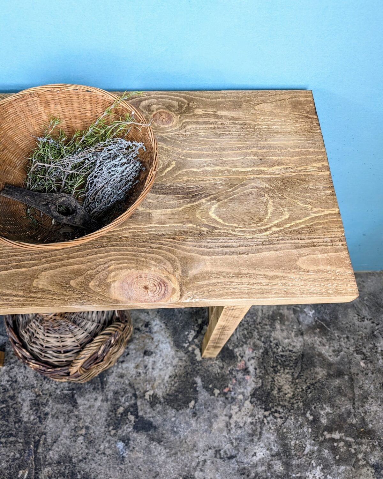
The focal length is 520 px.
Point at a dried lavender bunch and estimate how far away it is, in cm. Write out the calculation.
Pixel: (88, 161)
Edges: (26, 178), (144, 146)
Span in pixels = √((144 - 26)² + (178 - 146)²) = 122 px
Physical span ≈ 19.7 cm
Distance = focal length · physical span / span in pixels = 520 · 19.7 / 122 = 84.0 cm
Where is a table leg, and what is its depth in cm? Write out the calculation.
Pixel: (221, 327)
Edges: (203, 356), (235, 306)
Span in pixels = √((235 - 203)² + (356 - 306)²) = 59 px
Physical span ≈ 12.5 cm
Distance = focal length · physical span / span in pixels = 520 · 12.5 / 59 = 110.2 cm
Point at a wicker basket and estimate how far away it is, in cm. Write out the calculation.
Pixel: (70, 342)
Edges: (10, 342), (128, 338)
Span in pixels = √((128 - 10)² + (342 - 338)²) = 118 px
Physical span ≈ 25.0 cm
Distance = focal length · physical span / span in pixels = 520 · 25.0 / 118 = 110.2 cm
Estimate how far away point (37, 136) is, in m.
0.86
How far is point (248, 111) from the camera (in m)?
0.93
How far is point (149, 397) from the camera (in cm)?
123.7
